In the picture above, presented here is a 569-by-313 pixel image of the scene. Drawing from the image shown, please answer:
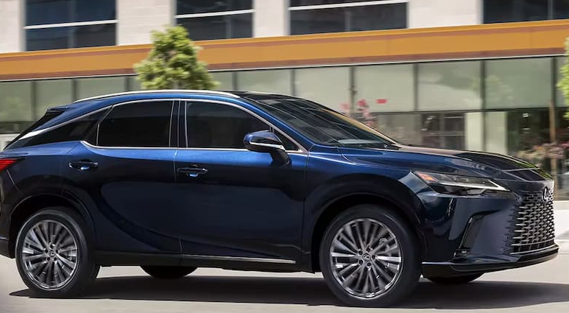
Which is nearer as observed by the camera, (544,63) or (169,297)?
(169,297)

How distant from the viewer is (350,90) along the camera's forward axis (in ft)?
90.3

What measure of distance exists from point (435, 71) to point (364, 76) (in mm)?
1796

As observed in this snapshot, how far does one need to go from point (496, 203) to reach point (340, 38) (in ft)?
64.7

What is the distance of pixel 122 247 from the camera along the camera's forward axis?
363 inches

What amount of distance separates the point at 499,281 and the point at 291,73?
59.9ft

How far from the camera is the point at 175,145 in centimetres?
914

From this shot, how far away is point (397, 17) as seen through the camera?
2771cm

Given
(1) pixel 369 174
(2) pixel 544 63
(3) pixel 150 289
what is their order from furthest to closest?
(2) pixel 544 63
(3) pixel 150 289
(1) pixel 369 174

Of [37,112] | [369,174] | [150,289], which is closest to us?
[369,174]

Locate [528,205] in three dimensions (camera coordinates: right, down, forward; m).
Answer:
(1.91, 0.39, 8.40)

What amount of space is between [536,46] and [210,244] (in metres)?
18.5

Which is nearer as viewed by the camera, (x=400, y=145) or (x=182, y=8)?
(x=400, y=145)

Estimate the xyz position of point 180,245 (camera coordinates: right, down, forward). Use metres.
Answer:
(-0.88, 0.75, 9.01)

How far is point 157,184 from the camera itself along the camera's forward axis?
9.08 m

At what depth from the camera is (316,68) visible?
1099 inches

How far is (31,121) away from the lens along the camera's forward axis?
30534 mm

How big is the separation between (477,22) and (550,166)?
404 cm

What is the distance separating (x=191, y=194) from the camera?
893cm

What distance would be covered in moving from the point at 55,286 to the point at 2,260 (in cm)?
554

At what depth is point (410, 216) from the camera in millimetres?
8248

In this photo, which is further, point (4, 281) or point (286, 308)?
point (4, 281)

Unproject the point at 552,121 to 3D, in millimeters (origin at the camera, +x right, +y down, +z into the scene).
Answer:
(6487, -854, 26023)
